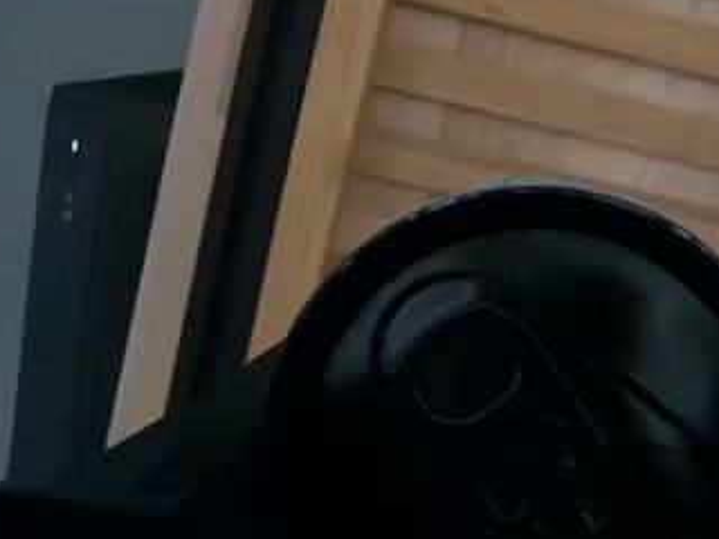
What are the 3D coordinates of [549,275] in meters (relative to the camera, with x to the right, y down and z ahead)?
(0.019, 0.001, 0.071)

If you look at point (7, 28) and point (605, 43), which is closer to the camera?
point (605, 43)

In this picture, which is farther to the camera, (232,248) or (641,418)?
(232,248)

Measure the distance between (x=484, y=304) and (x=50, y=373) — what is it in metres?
0.587

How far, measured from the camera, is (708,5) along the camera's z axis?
208mm

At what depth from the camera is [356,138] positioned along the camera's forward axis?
21.9 centimetres

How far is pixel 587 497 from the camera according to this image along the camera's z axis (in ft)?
0.232

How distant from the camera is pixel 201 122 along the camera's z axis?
0.224 metres

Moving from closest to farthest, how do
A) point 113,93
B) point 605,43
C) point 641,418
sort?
point 641,418 < point 605,43 < point 113,93

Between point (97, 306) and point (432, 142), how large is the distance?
404mm

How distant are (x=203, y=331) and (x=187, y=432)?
157 mm

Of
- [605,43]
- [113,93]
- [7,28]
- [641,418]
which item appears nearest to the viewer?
[641,418]

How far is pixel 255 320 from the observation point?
0.224 metres

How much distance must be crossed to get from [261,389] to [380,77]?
0.515ft

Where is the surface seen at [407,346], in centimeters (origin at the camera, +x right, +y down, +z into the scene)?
(0.5, 0.8, 7.5)

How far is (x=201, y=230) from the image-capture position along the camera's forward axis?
224 millimetres

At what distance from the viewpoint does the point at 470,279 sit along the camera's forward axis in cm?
7.3

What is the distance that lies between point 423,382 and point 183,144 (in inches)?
6.76

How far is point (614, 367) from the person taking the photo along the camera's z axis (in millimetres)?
70

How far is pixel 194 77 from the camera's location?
0.740 feet

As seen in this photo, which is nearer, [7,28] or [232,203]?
[232,203]

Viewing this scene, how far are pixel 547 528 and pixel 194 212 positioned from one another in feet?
0.567

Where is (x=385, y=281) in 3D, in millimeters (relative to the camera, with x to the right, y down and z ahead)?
(3, 1, 77)
